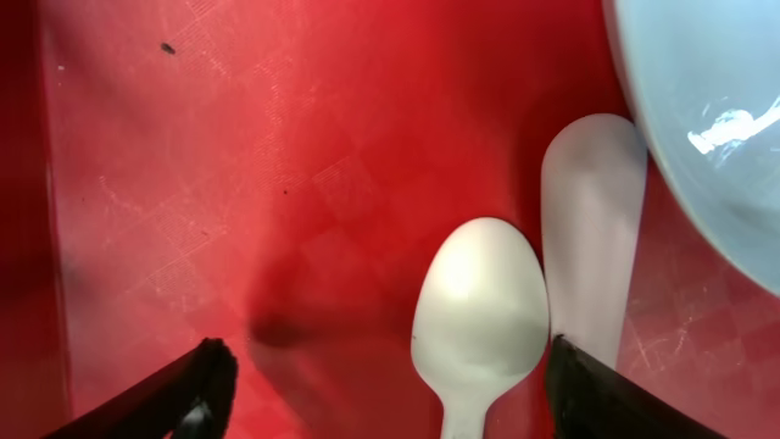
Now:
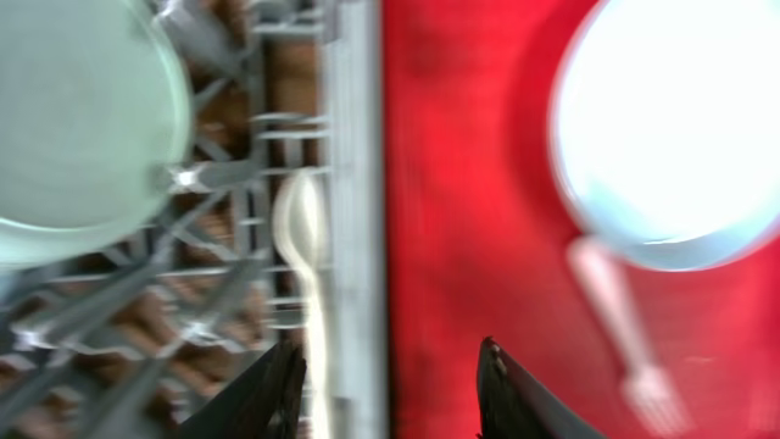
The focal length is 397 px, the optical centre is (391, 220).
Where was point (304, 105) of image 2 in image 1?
out of view
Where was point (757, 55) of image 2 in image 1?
out of view
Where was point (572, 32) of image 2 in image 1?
out of view
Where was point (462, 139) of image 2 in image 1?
out of view
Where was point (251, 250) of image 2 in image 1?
out of view
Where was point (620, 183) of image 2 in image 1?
out of view
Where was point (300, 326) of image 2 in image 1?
out of view
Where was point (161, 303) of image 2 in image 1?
out of view
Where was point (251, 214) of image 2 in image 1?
out of view
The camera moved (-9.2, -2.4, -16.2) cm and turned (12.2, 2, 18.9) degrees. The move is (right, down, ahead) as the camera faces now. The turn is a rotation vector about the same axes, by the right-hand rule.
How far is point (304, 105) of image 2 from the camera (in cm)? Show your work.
Match in image 1: out of view, so can't triangulate
Depth ≈ 21.0 cm
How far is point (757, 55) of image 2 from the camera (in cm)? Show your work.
Match in image 1: out of view, so can't triangulate
Depth ≈ 24.6 cm
